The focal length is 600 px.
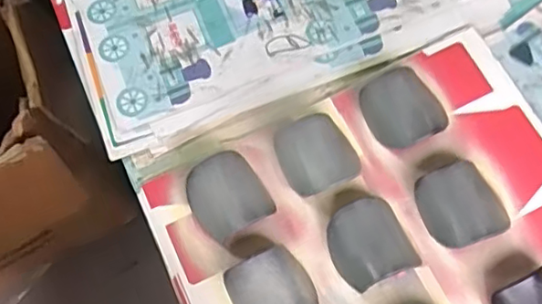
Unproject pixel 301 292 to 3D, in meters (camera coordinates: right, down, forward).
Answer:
(0.033, 0.149, 0.634)

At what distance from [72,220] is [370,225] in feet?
3.302

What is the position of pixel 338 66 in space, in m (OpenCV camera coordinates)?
(0.088, -0.111, 0.773)

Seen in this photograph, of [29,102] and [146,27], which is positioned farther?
[29,102]

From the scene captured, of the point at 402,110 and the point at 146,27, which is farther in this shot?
the point at 146,27

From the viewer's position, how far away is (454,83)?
75.2 cm

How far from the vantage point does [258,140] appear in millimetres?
750

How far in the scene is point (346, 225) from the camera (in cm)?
65.7

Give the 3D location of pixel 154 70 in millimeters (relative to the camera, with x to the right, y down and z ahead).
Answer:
(-152, -106, 789)

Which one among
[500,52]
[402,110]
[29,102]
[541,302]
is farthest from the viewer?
[29,102]

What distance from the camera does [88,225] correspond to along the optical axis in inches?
58.44

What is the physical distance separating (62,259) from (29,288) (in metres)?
0.113

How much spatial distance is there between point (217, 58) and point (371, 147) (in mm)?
231

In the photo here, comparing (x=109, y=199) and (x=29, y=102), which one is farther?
(x=109, y=199)

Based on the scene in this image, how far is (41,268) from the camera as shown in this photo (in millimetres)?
1503

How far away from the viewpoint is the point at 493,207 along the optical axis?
0.645m

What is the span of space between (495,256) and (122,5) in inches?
22.92

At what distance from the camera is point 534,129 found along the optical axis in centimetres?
71.8

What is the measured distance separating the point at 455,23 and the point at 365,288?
370mm

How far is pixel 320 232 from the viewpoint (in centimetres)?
69.4

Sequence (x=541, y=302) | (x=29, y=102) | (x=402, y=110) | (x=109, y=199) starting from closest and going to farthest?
(x=541, y=302)
(x=402, y=110)
(x=29, y=102)
(x=109, y=199)

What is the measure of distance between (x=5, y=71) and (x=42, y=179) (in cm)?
36.1

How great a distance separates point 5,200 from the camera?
1.011 metres
